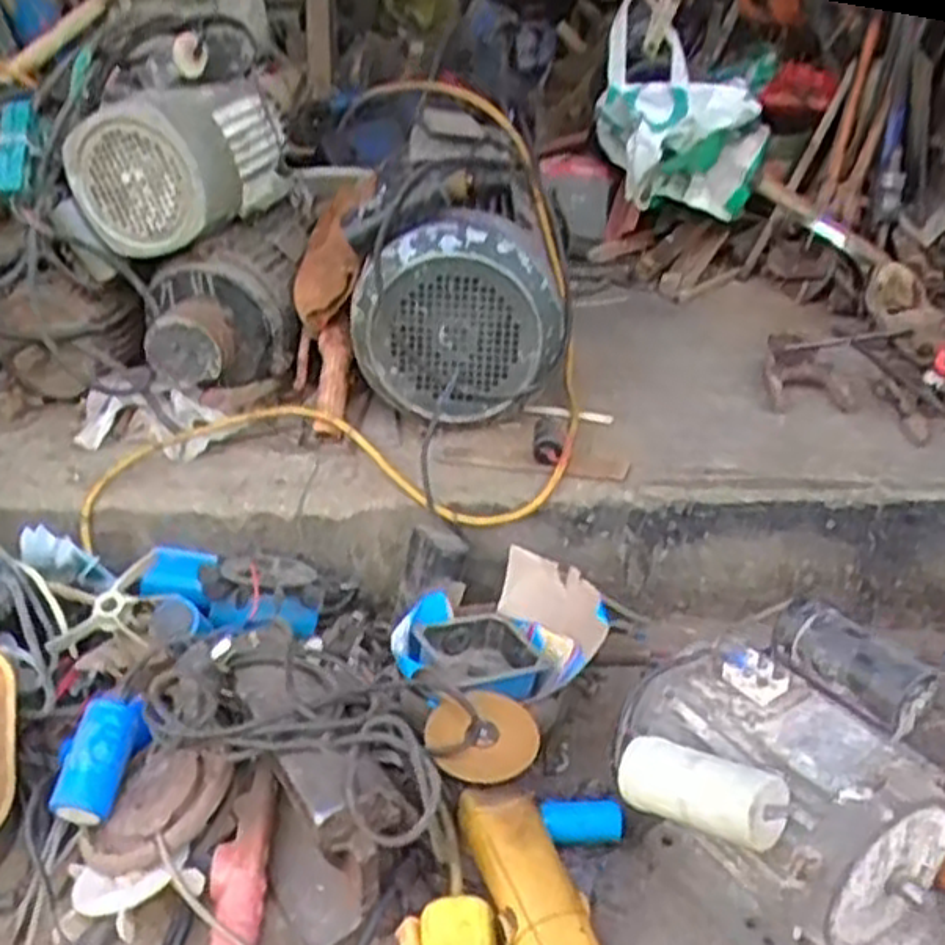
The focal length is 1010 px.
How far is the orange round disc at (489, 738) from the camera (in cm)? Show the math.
Endpoints: (423, 738), (541, 738)
Real size ≈ 10.3 cm
Size in the image = 541 - 423 = 118 px
Depth = focal length · real size / size in the image = 1010 · 10.3 / 118 = 88.2 cm
